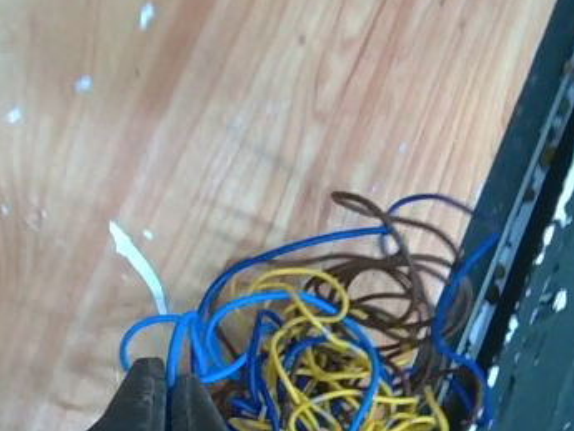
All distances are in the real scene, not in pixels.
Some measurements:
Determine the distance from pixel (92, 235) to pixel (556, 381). About 20.4 cm.
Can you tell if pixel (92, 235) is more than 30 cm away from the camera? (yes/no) No.
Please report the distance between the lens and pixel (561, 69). About 30.2 cm.
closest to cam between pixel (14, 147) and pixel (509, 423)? Pixel (14, 147).
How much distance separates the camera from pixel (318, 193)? About 23.8 cm.
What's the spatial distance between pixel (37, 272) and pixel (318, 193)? About 9.4 cm.
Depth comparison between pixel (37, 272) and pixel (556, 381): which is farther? Pixel (556, 381).
